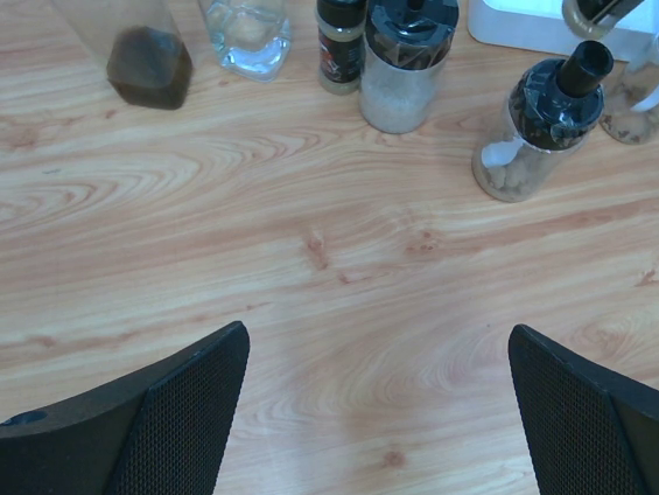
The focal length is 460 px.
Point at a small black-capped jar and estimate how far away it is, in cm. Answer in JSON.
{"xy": [341, 8], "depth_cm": 30.7}
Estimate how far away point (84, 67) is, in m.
0.385
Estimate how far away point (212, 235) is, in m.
0.363
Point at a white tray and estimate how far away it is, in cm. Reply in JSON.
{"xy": [511, 19], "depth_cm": 39.2}
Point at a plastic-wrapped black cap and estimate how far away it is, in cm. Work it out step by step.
Pixel: (411, 37)
Edge pixels: (366, 30), (454, 30)
Size in the image = 454 - 366 = 88 px
Physical size ≈ 5.8 cm
Depth = focal length * physical size / size in the image = 460 * 5.8 / 88 = 30.3 cm
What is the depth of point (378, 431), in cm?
34.0
